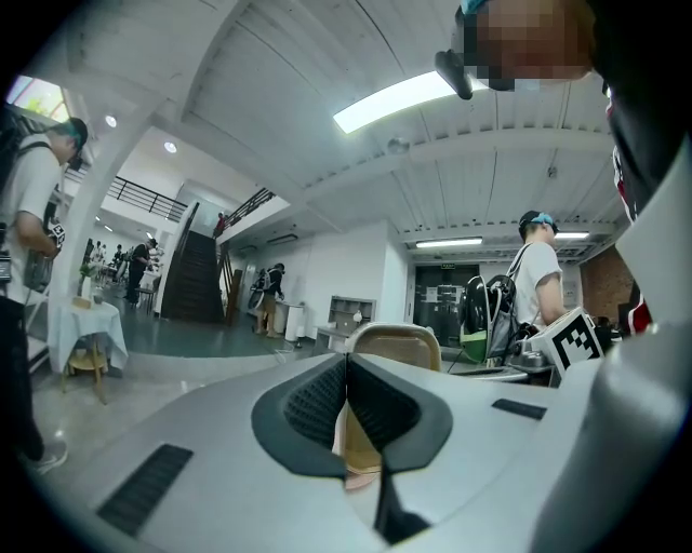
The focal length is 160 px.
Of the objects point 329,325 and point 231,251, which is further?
point 231,251

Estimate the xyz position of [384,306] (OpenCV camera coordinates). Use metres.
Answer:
(0.705, 0.604, 3.001)

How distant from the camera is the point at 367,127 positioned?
1.480 meters

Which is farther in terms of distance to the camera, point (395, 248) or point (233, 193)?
point (233, 193)

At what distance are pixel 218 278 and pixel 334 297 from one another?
439.5cm

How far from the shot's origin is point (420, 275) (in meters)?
5.497

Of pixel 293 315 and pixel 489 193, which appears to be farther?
pixel 293 315

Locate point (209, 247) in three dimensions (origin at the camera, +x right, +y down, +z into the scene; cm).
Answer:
(-584.2, -112.0, 572.6)

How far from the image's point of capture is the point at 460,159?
160.2 centimetres

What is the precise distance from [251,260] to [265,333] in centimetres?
432.9

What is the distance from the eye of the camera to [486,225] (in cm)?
279.9

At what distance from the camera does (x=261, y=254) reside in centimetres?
611.4

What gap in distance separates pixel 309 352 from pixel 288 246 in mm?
3460

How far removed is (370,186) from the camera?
97.52 inches

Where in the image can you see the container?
(396, 337)

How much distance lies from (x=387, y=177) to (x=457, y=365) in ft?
16.200

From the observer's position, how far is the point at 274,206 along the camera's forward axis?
3221 mm

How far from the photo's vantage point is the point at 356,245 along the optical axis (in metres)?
3.526
